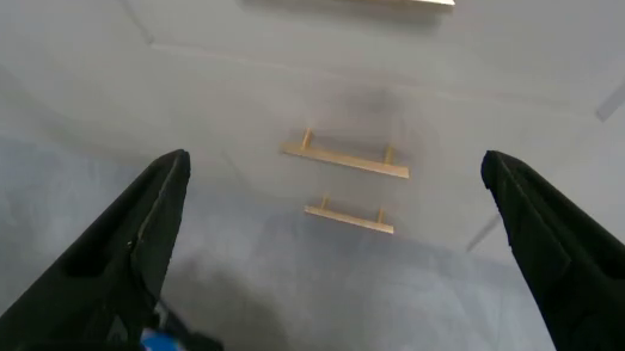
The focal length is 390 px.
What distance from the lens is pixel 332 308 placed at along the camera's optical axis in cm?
77.2

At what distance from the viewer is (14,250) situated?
0.924 meters

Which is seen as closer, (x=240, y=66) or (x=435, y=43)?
(x=435, y=43)

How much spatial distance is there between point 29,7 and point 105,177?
24.63 inches

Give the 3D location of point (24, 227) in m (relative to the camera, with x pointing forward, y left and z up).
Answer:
(0.944, 0.706, -0.128)

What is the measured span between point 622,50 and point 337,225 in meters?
0.627

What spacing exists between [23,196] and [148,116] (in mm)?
633

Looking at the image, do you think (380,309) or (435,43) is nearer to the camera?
(435,43)

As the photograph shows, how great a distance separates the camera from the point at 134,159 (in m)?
0.861

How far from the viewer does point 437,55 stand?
316 mm

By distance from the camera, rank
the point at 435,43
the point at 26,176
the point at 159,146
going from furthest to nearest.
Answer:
the point at 26,176 > the point at 159,146 > the point at 435,43

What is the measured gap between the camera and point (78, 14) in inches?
15.50

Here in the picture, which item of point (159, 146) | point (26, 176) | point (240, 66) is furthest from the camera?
point (26, 176)

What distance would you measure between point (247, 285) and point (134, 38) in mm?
554

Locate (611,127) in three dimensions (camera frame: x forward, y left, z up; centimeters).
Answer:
(33.9, -26.3, 4.3)

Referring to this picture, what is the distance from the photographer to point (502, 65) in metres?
0.306

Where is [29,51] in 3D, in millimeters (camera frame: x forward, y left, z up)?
(500, 370, 162)

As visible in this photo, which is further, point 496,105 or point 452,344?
point 452,344

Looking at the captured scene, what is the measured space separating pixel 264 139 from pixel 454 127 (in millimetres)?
267

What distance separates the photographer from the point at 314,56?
35.8cm

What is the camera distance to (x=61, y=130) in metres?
0.810

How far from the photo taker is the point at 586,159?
392 millimetres

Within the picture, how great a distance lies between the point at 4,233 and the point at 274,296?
0.705m
